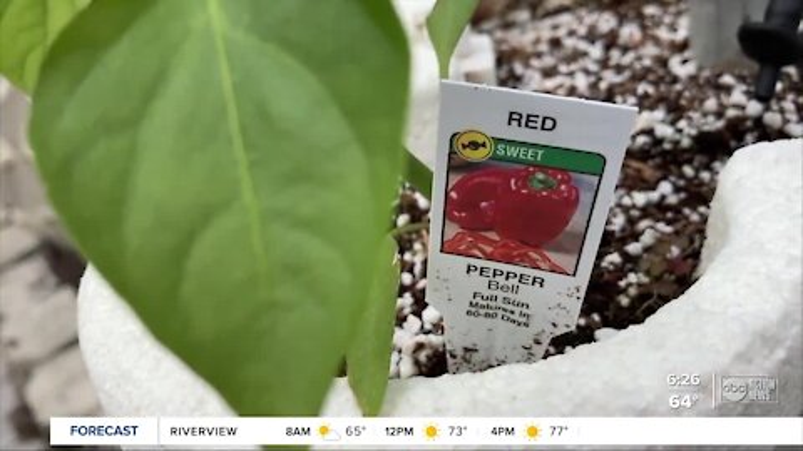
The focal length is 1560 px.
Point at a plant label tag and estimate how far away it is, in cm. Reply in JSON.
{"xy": [517, 216], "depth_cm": 38.0}
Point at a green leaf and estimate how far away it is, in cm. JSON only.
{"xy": [375, 334], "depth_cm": 36.5}
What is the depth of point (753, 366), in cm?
37.0
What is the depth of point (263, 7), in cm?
30.6
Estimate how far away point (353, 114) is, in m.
0.29
